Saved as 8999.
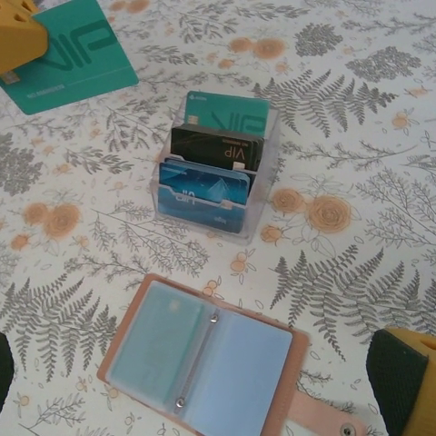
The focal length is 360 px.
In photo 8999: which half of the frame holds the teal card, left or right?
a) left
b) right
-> a
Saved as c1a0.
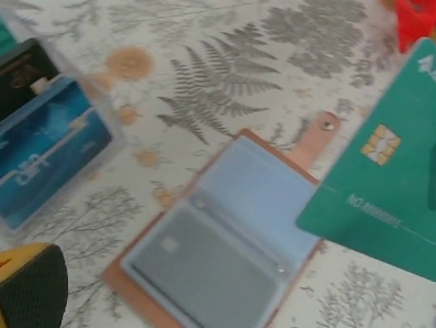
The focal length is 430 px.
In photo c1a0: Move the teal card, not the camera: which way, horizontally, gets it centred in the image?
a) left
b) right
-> a
